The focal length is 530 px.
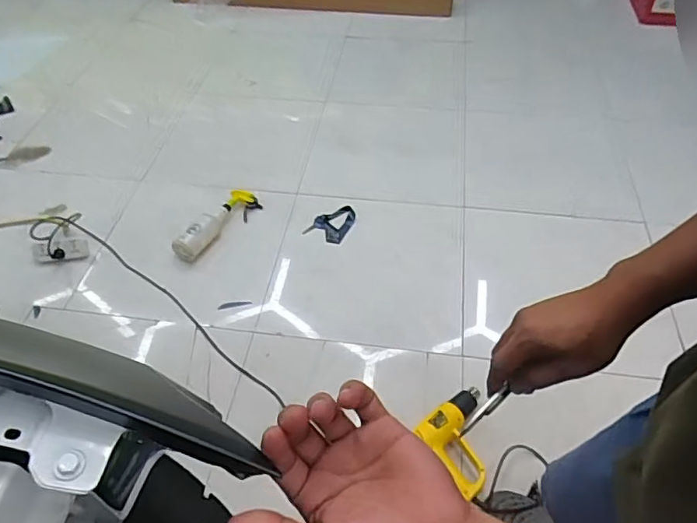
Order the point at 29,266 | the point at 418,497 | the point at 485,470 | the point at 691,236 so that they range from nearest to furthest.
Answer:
1. the point at 418,497
2. the point at 691,236
3. the point at 485,470
4. the point at 29,266

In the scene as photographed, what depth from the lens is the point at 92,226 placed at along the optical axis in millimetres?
1809

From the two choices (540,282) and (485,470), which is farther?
(540,282)

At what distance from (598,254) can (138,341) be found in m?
1.544

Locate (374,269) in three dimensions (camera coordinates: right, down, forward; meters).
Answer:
(0.090, 0.028, 1.803)

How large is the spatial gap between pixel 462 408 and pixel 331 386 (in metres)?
0.370

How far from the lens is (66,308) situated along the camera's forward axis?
164.0 cm

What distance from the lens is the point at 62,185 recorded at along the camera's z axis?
2.095m

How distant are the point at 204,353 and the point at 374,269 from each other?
62.2 centimetres

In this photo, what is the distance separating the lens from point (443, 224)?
1.844 m

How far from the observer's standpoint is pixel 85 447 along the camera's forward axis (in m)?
0.288

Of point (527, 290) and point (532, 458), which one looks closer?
point (532, 458)

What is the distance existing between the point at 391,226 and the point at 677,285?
4.653 ft

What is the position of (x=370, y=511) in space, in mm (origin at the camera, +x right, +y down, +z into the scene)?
(13, 143, 301)

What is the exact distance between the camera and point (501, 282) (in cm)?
187.9

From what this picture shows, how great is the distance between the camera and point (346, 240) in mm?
1785

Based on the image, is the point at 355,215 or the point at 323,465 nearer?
the point at 323,465

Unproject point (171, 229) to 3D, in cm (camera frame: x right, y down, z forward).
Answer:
(-60.6, -10.8, 179.8)

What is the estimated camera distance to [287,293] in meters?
1.708

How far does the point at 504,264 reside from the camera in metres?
1.862

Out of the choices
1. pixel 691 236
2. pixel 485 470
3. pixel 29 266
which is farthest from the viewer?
pixel 29 266

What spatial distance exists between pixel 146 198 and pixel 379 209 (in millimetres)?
842

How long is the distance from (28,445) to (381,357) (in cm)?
125.0
